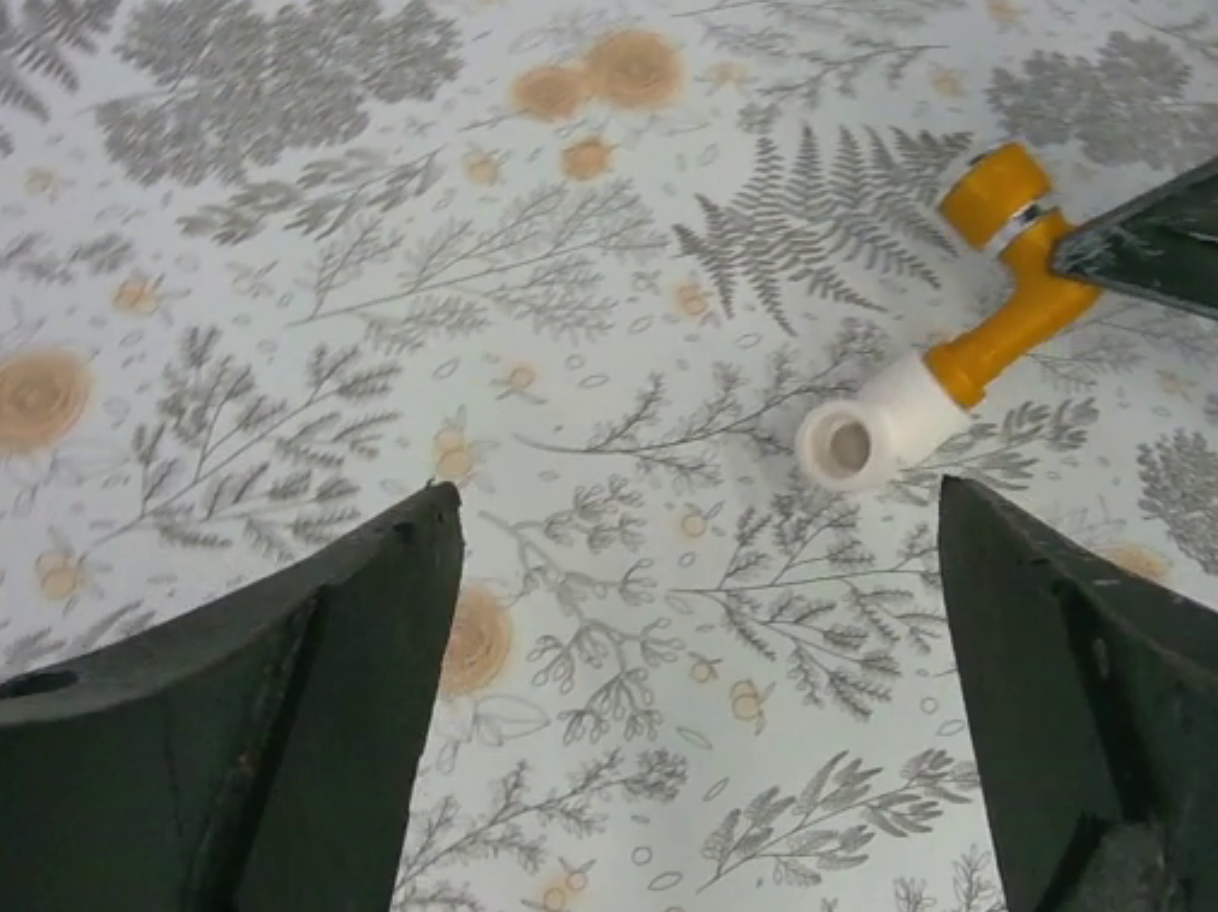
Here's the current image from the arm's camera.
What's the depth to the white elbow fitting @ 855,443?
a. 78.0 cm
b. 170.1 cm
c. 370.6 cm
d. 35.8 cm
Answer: d
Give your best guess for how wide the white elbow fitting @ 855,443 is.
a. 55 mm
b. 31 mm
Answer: b
